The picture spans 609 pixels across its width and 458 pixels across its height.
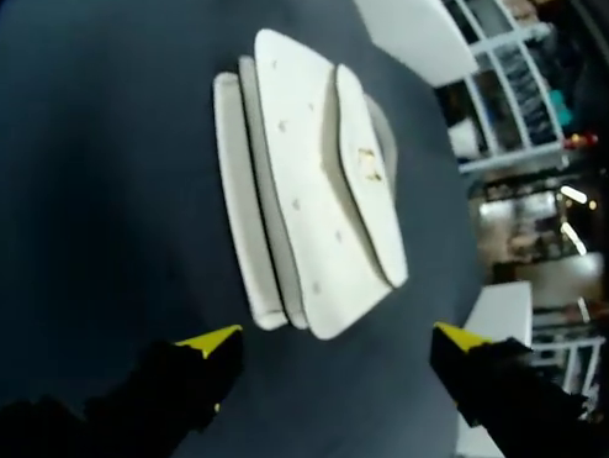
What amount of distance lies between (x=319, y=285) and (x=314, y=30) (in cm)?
32.1

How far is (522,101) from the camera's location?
153.4cm

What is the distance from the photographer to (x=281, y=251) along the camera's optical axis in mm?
139

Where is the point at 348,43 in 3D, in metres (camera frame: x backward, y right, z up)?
(-0.320, 0.057, 0.279)

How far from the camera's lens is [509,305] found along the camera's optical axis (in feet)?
1.474

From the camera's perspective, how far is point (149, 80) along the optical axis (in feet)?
0.462

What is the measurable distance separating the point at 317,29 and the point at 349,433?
0.484 m

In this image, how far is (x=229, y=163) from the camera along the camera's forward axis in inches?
6.68

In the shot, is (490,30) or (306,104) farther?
(490,30)

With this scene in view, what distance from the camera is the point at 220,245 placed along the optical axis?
0.545ft

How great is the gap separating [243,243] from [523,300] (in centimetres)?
62.7

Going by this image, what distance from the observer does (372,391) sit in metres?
0.237

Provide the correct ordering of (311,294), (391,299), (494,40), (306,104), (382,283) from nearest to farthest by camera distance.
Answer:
(311,294)
(306,104)
(382,283)
(391,299)
(494,40)

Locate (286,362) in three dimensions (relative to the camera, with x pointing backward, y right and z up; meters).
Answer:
(-0.181, -0.016, -0.101)

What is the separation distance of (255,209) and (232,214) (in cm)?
1.6

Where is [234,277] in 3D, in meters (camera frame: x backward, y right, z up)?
(-0.169, -0.047, -0.032)

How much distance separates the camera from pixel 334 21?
310 mm

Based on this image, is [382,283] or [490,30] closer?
[382,283]

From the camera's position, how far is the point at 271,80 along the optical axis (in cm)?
14.0

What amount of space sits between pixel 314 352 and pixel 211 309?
96mm

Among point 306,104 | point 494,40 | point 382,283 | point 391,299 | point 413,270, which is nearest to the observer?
point 306,104

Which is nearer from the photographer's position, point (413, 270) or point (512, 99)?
point (413, 270)

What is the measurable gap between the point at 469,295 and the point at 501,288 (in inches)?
6.84
